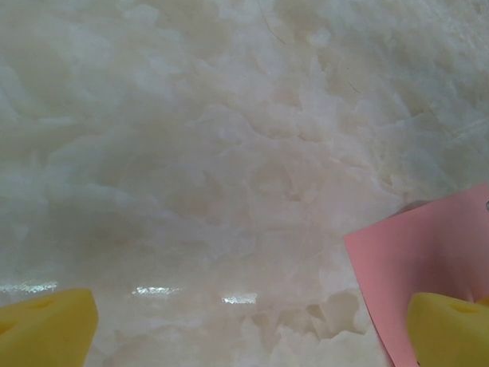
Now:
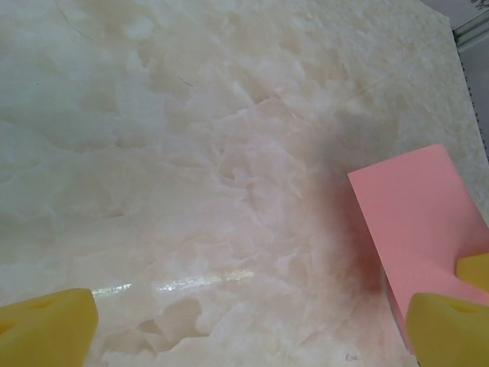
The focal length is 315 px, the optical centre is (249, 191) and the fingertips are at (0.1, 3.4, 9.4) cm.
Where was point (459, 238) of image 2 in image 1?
out of view
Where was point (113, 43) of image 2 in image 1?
[300, 48]
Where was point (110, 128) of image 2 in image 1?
[294, 121]
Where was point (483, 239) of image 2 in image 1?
out of view
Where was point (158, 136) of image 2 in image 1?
[331, 134]
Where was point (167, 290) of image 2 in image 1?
[332, 280]
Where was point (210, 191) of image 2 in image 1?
[370, 193]
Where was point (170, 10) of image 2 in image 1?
[344, 23]
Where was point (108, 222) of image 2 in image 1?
[288, 204]
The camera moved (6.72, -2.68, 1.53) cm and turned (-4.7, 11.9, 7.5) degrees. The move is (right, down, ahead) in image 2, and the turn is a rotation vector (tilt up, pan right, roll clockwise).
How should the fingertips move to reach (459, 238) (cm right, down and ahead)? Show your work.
In image 1: out of view, so can't triangulate
Estimated depth ≈ 22.4 cm
Right of the camera ≈ 15.2 cm
Down from the camera ≈ 3.3 cm
Offset = (right, down, depth) - fingertips = (15.2, 3.3, 22.4) - (0.1, 3.4, 9.4) = (15.1, -0.1, 13.0) cm
Between the fingers? no
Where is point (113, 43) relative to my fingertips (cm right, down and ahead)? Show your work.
In image 1: (300, 48)
Lens distortion: small
With the camera's turn undone = (300, 48) rotated by (4.7, -11.9, -7.5) degrees = (214, 15)
Shift in x = 214 - 113 = 101 px
Pixels from centre = 214 - 249 = -35 px
Depth = (focal length · move right - pixels from centre · move ahead) / shift = (315 · 6.72 - (-35) · 1.53) / 101 = (2116.8 - (-53.55)) / 101 = 2170.35 / 101 = 21.5 cm
Right of the camera ≈ -9.4 cm
Down from the camera ≈ -10.2 cm
Offset = (right, down, depth) - fingertips = (-9.4, -10.2, 21.5) - (0.1, 3.4, 9.4) = (-9.5, -13.6, 12.1) cm
Between the fingers? no
